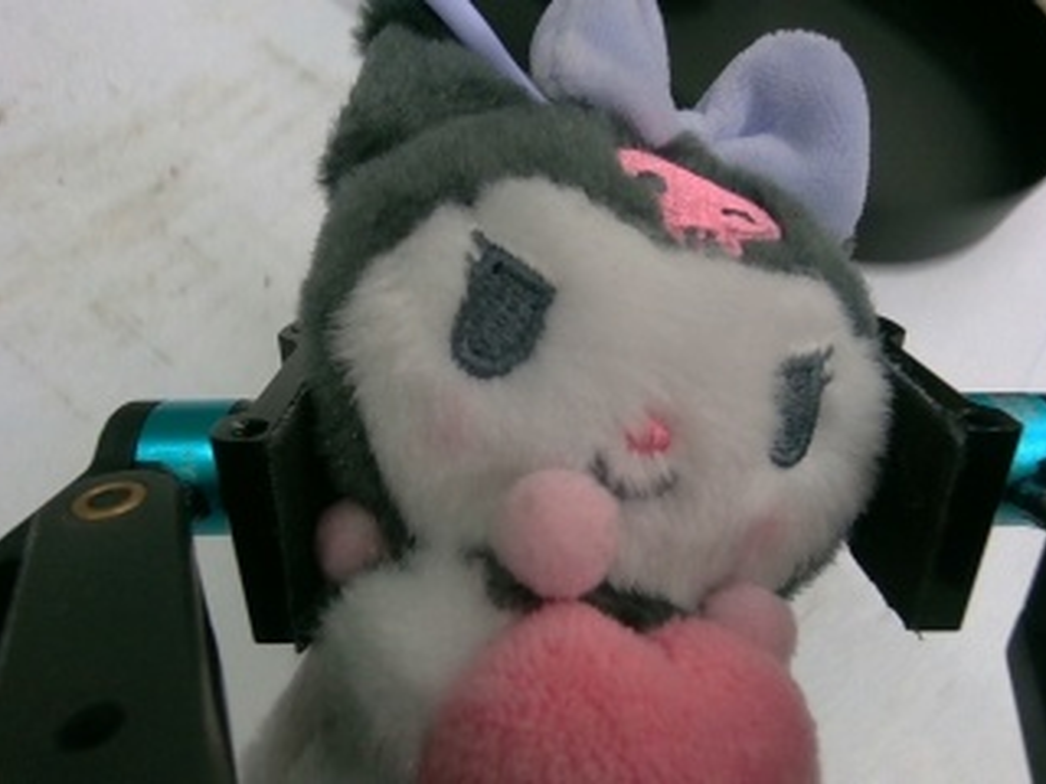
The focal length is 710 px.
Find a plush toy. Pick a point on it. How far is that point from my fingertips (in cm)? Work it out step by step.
Where the fingertips would meet: pixel (581, 432), depth ≈ 11.2 cm
Plush toy: pixel (590, 325), depth ≈ 7.1 cm
Ahead = object depth − fingertip depth = 7.1 − 11.2 = -4.1 cm
Right of the fingertips ≈ -0.2 cm
Down from the fingertips ≈ -1.3 cm
Distance = √(ahead² + right² + down²) = √((-4.1)² + (-0.2)² + (-1.3)²) = 4.3 cm
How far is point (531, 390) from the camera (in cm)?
7.1
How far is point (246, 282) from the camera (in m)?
0.193
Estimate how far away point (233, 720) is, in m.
0.146
